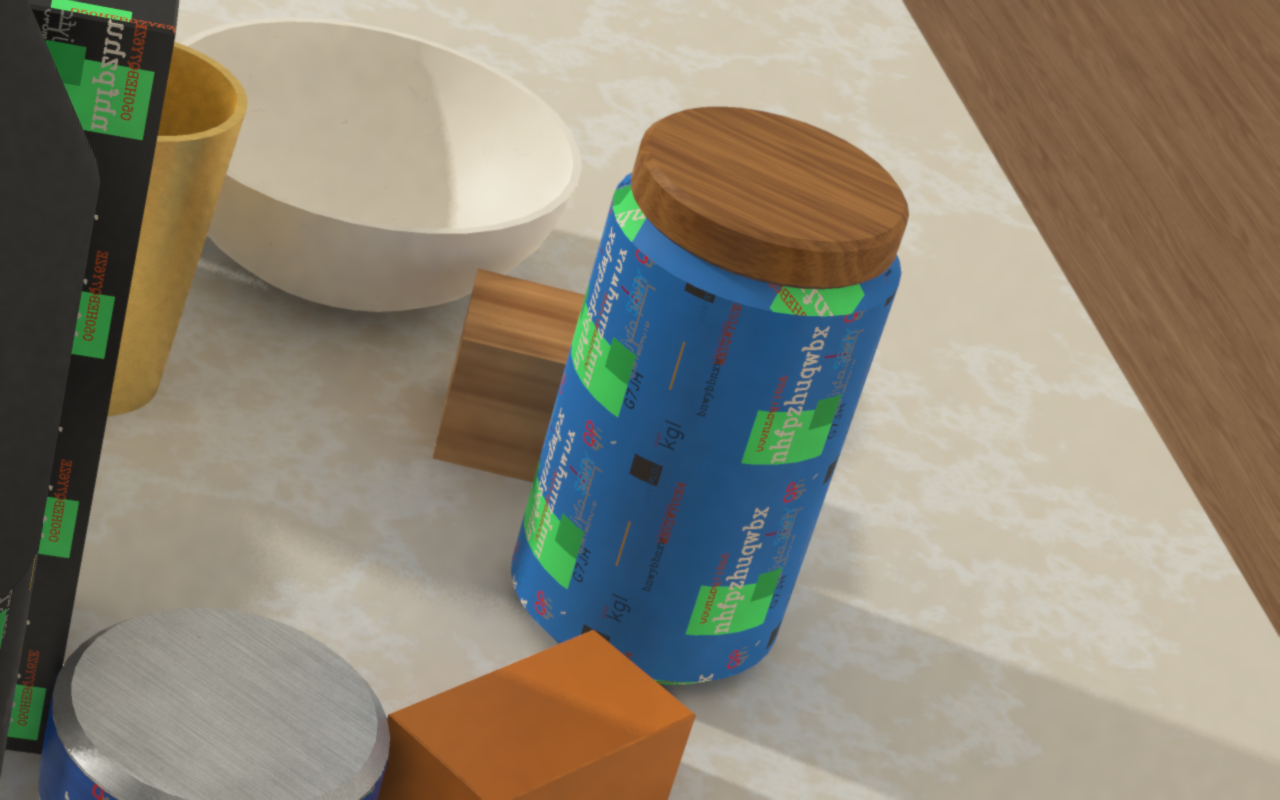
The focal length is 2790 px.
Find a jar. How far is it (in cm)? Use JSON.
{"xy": [709, 389], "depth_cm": 74.8}
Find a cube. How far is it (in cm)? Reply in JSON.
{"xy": [507, 375], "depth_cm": 85.9}
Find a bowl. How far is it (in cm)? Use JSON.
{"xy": [381, 164], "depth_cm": 100.1}
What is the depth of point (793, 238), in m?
0.729
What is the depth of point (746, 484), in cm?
76.5
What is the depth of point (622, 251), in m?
0.752
